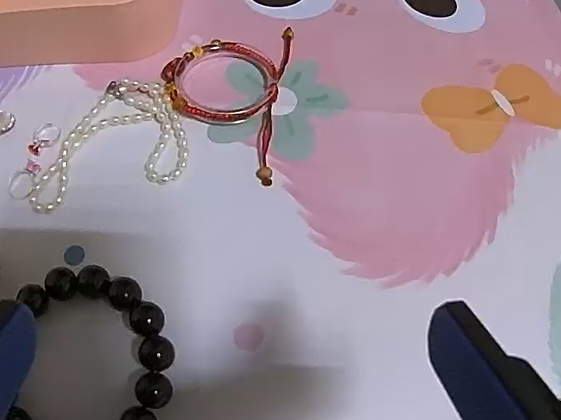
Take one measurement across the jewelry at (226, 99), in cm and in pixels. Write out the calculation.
Actual size ≈ 6.0 cm
Edges: (165, 90), (273, 106)
Apparent size = √((273 − 165)² + (106 − 90)²) = 109 px
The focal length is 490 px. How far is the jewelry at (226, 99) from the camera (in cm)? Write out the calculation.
Distance = focal length × actual size ÷ apparent size = 490 × 6.0 ÷ 109 = 27.0 cm
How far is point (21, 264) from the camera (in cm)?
22.1
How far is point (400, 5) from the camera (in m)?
0.315
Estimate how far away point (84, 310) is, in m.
0.208
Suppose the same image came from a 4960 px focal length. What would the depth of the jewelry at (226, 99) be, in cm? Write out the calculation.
Distance = focal length × actual size ÷ apparent size = 4960 × 6.0 ÷ 109 = 273.0 cm
